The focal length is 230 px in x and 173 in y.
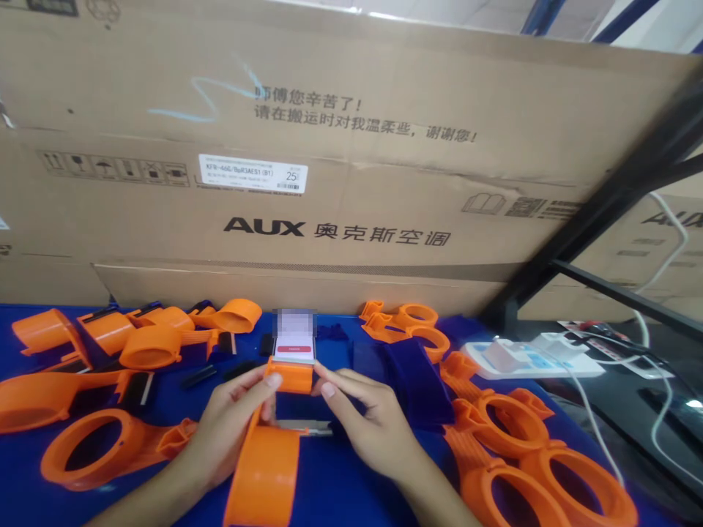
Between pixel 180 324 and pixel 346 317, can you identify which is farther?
pixel 346 317

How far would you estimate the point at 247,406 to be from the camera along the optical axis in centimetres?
22.8

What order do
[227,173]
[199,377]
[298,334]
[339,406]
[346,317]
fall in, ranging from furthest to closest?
[346,317], [298,334], [199,377], [227,173], [339,406]

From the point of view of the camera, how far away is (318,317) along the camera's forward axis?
0.50 m

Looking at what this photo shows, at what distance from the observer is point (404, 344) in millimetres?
426

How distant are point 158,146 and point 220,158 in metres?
0.08

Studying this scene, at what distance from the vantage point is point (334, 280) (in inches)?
19.09

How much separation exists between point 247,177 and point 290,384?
0.36 m

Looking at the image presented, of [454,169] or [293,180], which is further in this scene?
[454,169]

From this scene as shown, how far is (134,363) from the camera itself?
12.02 inches

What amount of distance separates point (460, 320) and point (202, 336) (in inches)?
22.86

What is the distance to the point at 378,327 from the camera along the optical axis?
1.653 feet

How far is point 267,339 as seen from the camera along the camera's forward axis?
429 mm

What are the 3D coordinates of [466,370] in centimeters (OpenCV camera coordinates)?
(18.6, 23.8, 44.3)

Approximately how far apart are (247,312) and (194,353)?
0.403ft

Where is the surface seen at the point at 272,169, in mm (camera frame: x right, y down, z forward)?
(-108, -171, 302)

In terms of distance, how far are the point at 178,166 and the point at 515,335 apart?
0.79m

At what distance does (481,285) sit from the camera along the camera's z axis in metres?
0.57

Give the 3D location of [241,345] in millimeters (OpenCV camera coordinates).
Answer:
(-202, 198, 404)

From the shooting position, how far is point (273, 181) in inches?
12.41

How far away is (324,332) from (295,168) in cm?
39.2

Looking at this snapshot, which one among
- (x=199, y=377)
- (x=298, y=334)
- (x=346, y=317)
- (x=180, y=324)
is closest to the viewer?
(x=199, y=377)
